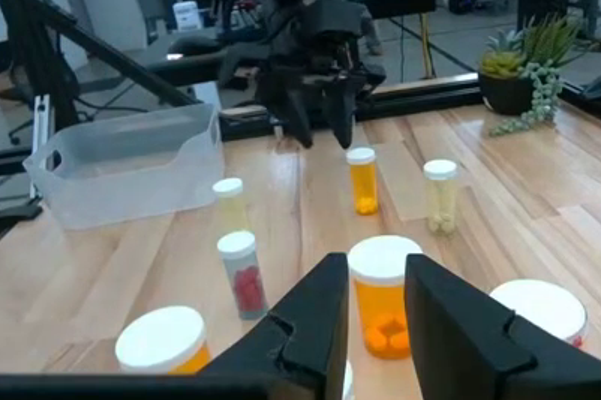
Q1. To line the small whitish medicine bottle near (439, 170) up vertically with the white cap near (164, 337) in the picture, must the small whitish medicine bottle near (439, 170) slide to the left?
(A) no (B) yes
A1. B

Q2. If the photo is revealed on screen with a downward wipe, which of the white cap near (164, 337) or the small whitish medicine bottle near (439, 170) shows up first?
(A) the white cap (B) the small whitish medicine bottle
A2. B

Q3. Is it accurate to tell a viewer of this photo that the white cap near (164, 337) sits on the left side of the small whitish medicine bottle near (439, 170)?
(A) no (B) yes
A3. B

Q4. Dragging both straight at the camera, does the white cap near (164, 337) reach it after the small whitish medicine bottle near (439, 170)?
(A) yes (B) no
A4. B

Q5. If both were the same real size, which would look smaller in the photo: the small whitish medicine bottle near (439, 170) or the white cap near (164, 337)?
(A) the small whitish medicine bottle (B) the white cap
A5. A

